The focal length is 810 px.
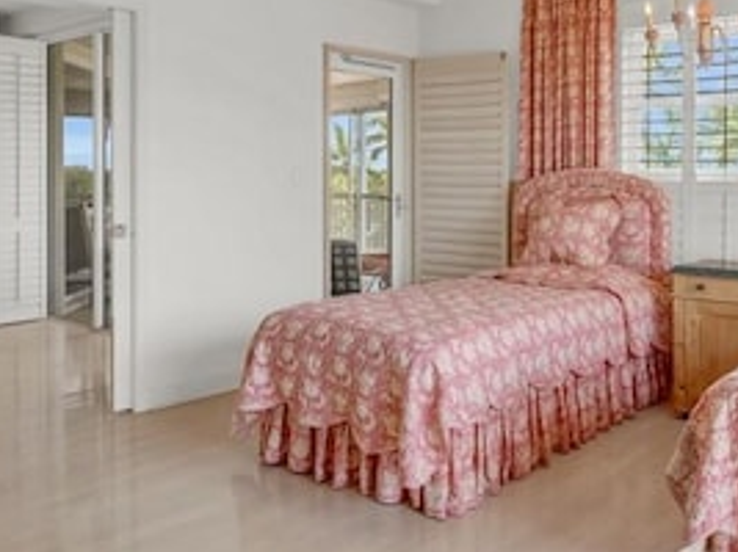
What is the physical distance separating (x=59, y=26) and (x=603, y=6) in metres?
4.72

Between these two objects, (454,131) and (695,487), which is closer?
(695,487)

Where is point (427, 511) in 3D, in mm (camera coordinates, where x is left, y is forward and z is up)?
(-245, 3228, -890)

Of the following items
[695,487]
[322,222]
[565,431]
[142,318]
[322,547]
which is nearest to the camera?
[695,487]

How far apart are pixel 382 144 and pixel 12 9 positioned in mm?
3727

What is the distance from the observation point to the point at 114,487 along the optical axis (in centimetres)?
366

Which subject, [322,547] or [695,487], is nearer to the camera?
[695,487]

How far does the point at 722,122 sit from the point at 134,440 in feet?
11.7

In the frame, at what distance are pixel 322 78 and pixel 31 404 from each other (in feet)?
8.45

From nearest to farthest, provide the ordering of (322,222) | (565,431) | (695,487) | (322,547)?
1. (695,487)
2. (322,547)
3. (565,431)
4. (322,222)

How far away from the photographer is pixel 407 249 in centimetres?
613

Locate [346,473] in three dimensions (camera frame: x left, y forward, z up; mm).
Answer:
(64, 3531, -801)

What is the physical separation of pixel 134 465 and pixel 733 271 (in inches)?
117

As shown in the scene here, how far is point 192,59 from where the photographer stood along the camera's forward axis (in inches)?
188

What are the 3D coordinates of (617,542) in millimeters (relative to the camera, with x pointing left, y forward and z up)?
(-886, 2864, -928)

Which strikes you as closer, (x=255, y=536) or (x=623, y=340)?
(x=255, y=536)

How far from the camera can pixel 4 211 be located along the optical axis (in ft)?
23.9

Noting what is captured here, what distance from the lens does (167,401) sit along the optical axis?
4858 mm

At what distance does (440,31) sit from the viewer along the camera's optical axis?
5.88 meters

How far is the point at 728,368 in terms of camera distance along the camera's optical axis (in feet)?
12.9

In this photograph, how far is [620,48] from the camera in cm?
484

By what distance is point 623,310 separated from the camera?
4117 mm

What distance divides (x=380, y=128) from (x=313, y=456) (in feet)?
10.2
